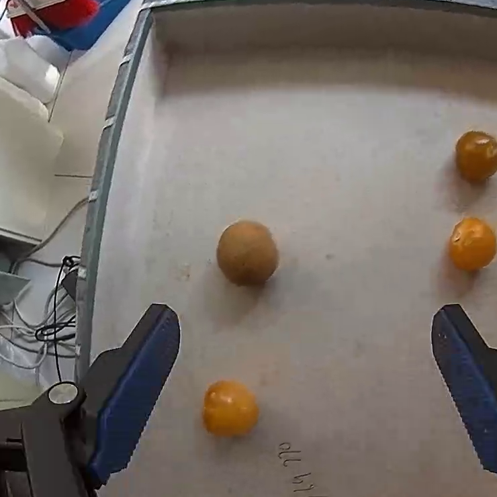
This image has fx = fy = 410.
Which side of the brown round fruit near (x=246, y=255) needs a block so the broom near (x=45, y=6) can't slide sideways into it, right or left, from the camera's view? Return JSON.
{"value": "left"}
In a mirror-image copy of this picture, where would the brown round fruit near (x=246, y=255) be relative to the broom near (x=45, y=6): right or left? Return JSON.
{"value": "left"}
First claim: the broom near (x=45, y=6) is nearer the camera than the brown round fruit near (x=246, y=255). Second claim: the brown round fruit near (x=246, y=255) is nearer the camera than the broom near (x=45, y=6). Which is true, the second claim or the first claim? Return JSON.
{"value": "the second claim"}
